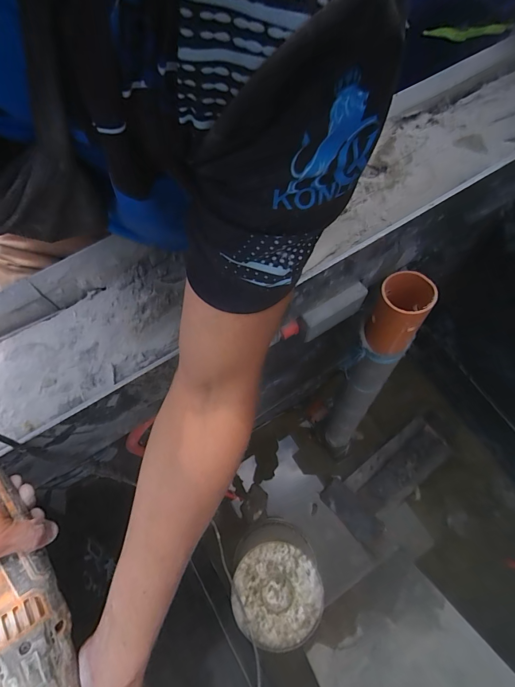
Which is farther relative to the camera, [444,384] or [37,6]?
[444,384]

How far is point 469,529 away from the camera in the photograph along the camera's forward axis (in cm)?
115.7

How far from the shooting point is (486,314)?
98.7 centimetres

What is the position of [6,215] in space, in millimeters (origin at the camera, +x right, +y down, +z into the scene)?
(-191, -97, 262)

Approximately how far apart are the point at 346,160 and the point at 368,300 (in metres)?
0.46

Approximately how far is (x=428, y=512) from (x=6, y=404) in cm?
134.2

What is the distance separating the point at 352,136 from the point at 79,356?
43.7cm

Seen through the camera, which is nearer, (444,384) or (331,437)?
(331,437)

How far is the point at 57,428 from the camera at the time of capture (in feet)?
1.31

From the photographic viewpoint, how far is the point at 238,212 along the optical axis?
7.67 inches

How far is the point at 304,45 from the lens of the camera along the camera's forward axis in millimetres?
133

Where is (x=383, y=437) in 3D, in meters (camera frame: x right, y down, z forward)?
(0.704, 0.528, 1.928)

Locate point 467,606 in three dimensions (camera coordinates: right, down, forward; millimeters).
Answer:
(746, 934, 1223)

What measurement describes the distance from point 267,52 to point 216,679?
1.18 m

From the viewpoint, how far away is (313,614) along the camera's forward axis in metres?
0.94

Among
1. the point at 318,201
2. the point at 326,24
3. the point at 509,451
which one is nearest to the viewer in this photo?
the point at 326,24

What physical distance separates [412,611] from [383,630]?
108 millimetres

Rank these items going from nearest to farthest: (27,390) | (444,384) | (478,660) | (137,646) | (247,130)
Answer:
1. (247,130)
2. (137,646)
3. (27,390)
4. (478,660)
5. (444,384)

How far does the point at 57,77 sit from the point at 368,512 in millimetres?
1371

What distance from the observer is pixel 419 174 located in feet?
1.81

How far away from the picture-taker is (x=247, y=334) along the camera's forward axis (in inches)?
9.87

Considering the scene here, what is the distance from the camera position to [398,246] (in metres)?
0.53
